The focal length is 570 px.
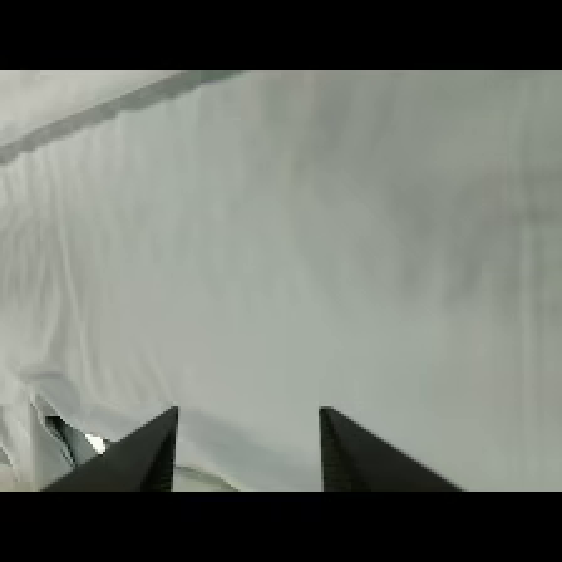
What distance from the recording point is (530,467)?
211 millimetres

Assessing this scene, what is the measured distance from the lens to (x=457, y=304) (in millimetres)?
217

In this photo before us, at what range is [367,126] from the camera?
22.9 centimetres

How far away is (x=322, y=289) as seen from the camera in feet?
0.865

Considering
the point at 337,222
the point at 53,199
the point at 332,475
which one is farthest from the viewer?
the point at 53,199

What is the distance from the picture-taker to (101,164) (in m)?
0.377

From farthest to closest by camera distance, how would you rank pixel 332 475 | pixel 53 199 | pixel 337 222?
pixel 53 199, pixel 337 222, pixel 332 475

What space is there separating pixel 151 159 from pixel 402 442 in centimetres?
21.0

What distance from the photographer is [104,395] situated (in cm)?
44.2

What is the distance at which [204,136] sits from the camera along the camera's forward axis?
0.985ft

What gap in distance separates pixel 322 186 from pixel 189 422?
0.182 metres

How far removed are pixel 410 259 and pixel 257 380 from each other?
116mm

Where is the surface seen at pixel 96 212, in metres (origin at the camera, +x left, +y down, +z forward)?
(0.101, -0.069, 0.393)

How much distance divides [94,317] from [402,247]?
0.267 m

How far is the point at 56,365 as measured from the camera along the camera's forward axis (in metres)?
0.494

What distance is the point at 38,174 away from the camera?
44.4 centimetres

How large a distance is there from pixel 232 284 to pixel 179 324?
0.193ft

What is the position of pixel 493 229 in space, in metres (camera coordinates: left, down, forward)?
(-0.087, -0.029, 0.202)

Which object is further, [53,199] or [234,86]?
[53,199]

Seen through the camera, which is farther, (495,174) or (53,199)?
(53,199)

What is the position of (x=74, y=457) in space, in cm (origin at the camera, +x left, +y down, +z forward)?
(15.3, 13.2, 51.9)

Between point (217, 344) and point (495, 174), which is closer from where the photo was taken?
point (495, 174)

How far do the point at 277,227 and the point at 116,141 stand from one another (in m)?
0.142
